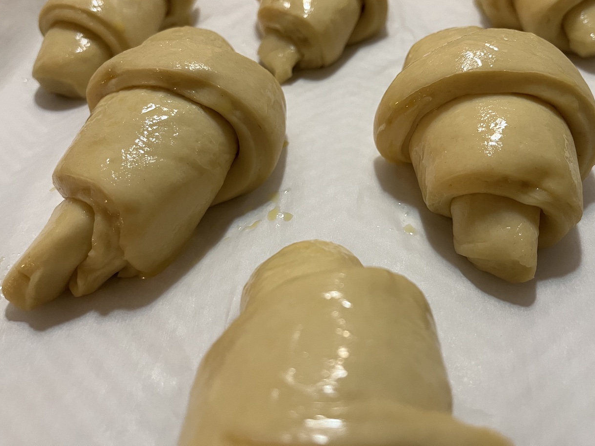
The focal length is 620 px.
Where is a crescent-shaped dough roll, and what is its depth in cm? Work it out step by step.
Position in the image: (153, 162)
Edges: (24, 306), (244, 57)
Size in pixels = √((244 - 24)² + (306 - 57)²) = 332 px
Actual size ≈ 9.5 cm
Distance = focal length · actual size / size in pixels = 620 · 9.5 / 332 = 17.7 cm
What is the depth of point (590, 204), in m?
0.20
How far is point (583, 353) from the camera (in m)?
0.16
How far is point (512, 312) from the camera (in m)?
0.17
